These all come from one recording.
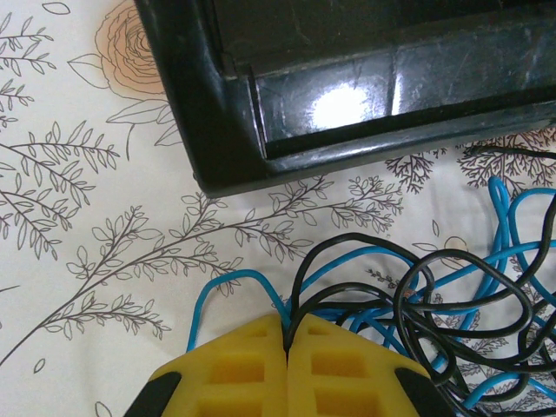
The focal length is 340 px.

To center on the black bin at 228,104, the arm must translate left.
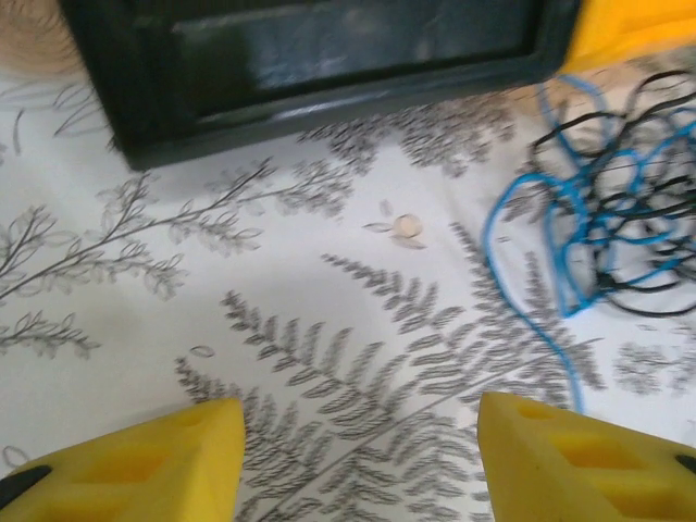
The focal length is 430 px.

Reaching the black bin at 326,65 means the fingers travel 1cm to the left, 7cm up and 3cm forward.
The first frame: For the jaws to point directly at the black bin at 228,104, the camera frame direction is up.
